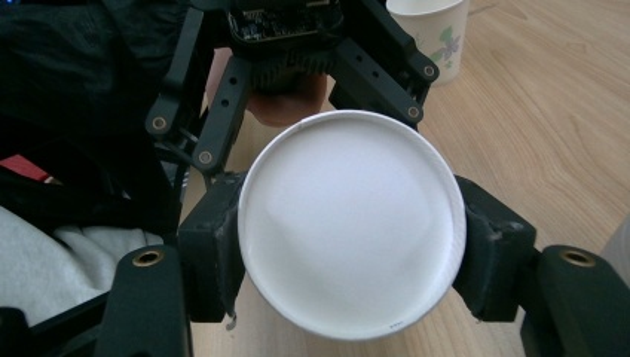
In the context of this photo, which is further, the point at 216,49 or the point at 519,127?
the point at 519,127

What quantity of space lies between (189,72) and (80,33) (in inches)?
6.82

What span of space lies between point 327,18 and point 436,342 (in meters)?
0.179

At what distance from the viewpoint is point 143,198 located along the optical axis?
41.0 cm

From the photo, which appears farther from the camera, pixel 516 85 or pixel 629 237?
pixel 516 85

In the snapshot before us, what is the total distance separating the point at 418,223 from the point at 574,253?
0.030m

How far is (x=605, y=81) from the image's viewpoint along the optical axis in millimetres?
262

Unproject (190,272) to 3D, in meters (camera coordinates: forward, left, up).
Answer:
(0.068, 0.026, -0.020)

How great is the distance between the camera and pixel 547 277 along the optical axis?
0.060 metres

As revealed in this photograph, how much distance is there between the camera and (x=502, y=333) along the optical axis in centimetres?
17.5

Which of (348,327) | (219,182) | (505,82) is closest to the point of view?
(348,327)

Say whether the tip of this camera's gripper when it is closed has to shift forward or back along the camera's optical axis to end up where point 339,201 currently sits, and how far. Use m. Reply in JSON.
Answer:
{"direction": "back", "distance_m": 0.037}

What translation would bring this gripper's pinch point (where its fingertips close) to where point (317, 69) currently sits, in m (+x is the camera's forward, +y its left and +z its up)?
(0.031, 0.008, 0.055)

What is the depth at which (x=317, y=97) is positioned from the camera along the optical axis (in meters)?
0.190

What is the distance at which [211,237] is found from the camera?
0.215 ft

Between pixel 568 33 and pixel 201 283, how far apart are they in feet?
1.307

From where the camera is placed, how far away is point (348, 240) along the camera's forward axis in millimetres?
75

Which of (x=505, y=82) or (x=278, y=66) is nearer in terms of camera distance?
(x=278, y=66)

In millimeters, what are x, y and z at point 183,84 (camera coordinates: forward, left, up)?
(128, 52, 37)

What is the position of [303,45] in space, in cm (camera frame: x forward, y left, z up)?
(14.1, 0.5, 5.8)

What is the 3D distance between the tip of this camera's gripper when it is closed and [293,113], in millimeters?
92

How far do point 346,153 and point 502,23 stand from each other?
15.11 inches

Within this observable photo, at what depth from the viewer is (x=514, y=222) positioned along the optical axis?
0.224ft

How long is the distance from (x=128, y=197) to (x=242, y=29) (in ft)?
1.177

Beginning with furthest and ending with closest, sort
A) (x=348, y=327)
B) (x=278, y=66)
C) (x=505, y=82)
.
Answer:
(x=505, y=82) > (x=278, y=66) > (x=348, y=327)

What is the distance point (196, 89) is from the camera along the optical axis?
0.448ft

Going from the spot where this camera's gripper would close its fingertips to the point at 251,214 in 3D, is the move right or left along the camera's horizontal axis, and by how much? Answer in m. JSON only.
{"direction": "left", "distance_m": 0.024}
